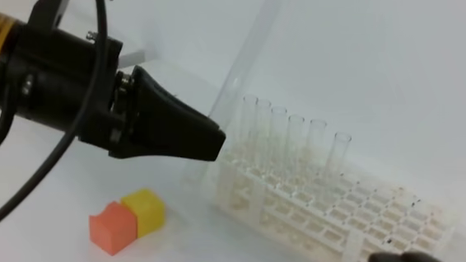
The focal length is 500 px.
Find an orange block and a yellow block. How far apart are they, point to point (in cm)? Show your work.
Orange block: at (112, 227), depth ≈ 52.1 cm
Yellow block: at (146, 208), depth ≈ 55.2 cm
Gap in the image plane ≈ 3.7 cm
Depth gap = 55.2 - 52.1 = 3.1 cm
Total distance = √(gap in the image plane² + depth gap²) = √(3.7² + 3.1²) = 4.8 cm
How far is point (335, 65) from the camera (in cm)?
70.4
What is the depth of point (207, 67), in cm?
90.4
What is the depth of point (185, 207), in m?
0.614
